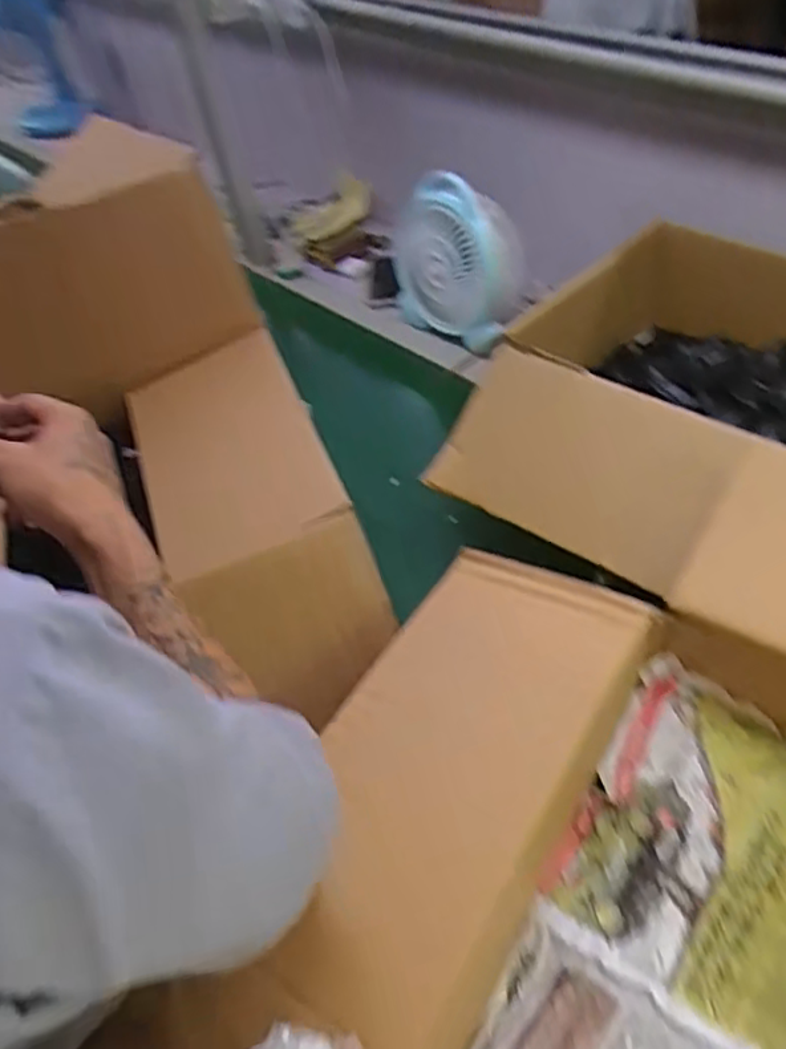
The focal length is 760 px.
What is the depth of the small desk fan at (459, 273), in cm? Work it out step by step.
Opposite edges: (458, 175), (459, 341)
Physical size ≈ 26.9 cm
Apparent size = sqrt((459 - 458)^2 + (341 - 175)^2) = 166 px
Distance from the camera = focal length * physical size / apparent size = 760 * 26.9 / 166 = 123.2 cm
